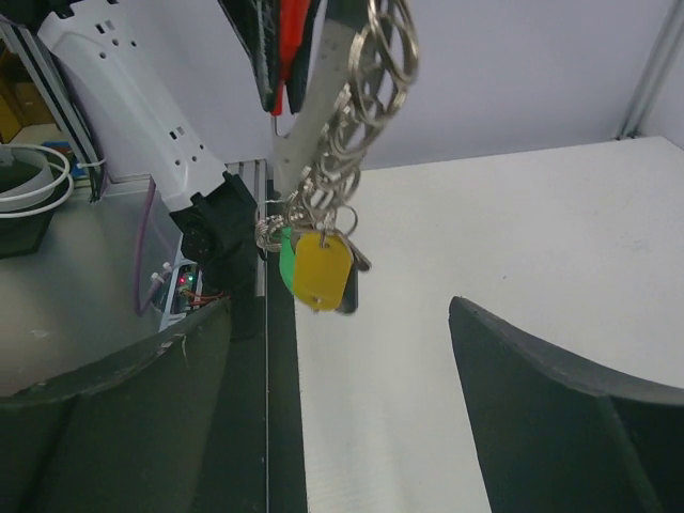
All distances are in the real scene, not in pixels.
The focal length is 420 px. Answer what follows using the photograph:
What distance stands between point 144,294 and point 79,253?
0.500ft

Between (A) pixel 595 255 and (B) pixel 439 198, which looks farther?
(B) pixel 439 198

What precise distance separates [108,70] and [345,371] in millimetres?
367

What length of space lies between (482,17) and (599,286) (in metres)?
0.455

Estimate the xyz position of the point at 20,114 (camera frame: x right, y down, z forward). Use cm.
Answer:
(-162.1, -73.9, 207.5)

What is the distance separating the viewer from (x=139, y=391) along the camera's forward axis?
8.4cm

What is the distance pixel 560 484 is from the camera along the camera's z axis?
75 millimetres

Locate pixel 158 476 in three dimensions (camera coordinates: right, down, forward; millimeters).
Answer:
(-41, 48, 92)

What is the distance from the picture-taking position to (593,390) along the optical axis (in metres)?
0.070

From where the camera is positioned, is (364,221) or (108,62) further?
(364,221)

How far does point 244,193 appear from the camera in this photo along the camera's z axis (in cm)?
47.2

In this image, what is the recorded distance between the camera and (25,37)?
0.568m

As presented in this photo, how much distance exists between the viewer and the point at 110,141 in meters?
0.706

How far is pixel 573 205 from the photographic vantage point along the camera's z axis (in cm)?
63.2

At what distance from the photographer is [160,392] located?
0.093m

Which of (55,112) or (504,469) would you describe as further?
(55,112)

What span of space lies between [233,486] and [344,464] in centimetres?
10.0
